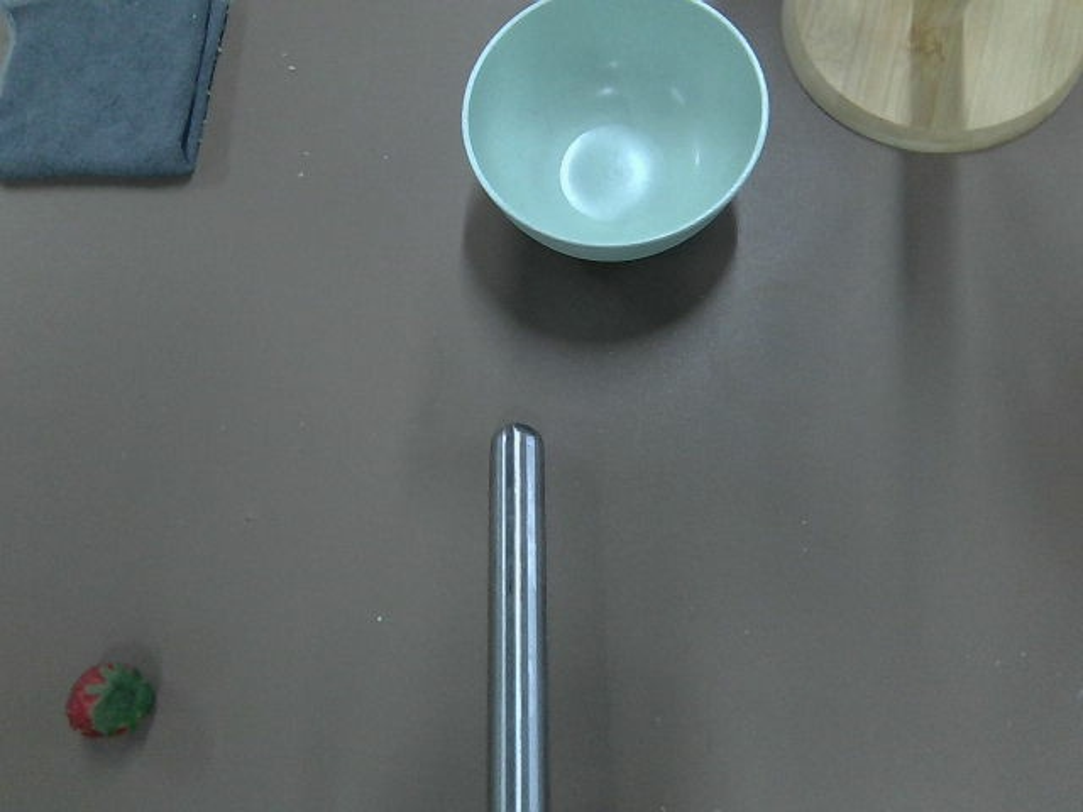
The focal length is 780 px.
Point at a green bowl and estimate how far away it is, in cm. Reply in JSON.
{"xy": [615, 114], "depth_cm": 39.4}
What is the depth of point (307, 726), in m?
0.344
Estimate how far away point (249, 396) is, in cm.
38.7
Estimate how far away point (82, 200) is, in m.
0.425
